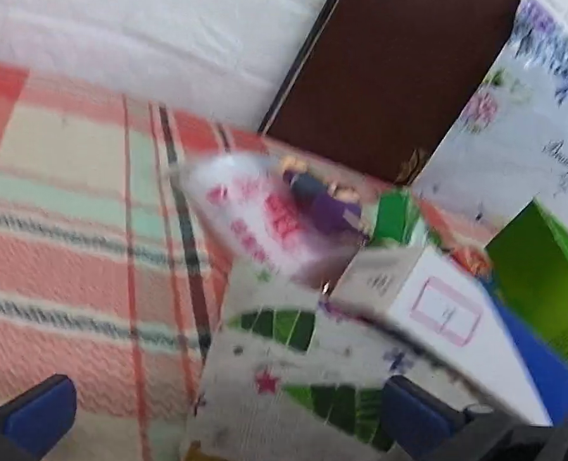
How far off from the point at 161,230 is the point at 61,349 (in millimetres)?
97

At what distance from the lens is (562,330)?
0.298 metres

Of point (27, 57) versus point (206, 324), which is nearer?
point (206, 324)

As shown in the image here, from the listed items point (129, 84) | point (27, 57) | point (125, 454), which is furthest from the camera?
point (129, 84)

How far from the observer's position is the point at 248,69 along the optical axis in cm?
39.0

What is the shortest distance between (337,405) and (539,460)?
0.087m

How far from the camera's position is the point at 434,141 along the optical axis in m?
0.465

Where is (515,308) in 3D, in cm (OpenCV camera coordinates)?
(19.2, 6.0, 35.3)

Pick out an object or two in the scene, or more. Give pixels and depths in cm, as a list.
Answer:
- small purple toy (321, 195): 25.2 cm
- white-and-blue box (449, 323): 16.6 cm
- printed cloth bag (277, 368): 15.5 cm

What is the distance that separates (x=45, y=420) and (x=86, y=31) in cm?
31.9

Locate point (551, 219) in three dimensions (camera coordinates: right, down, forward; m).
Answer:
(0.253, -0.015, 0.397)

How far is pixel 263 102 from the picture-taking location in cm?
41.3

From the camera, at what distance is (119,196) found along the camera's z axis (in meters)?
0.248

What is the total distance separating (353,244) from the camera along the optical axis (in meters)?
0.256

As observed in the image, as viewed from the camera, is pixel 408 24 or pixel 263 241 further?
pixel 408 24

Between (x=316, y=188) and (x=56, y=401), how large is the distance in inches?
7.02

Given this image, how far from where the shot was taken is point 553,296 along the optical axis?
0.321 m

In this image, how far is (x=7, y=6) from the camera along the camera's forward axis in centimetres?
28.9
